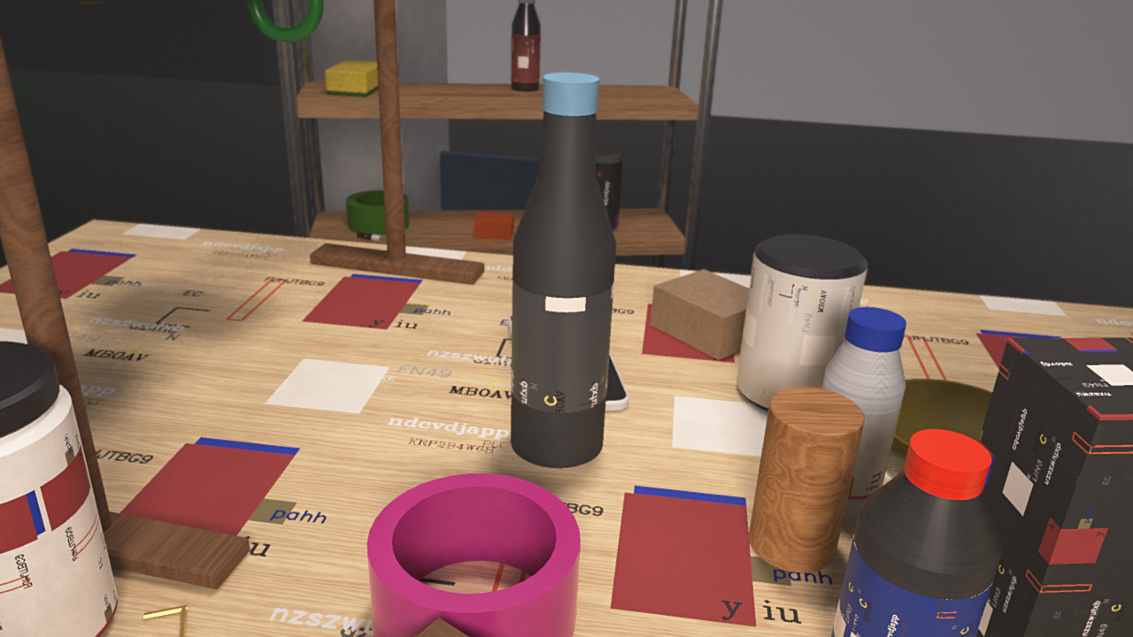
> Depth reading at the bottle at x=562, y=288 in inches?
19.4 in
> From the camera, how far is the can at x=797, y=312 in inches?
22.5 in
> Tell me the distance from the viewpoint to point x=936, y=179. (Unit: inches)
148.9 in
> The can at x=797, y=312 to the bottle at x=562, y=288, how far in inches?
6.8 in
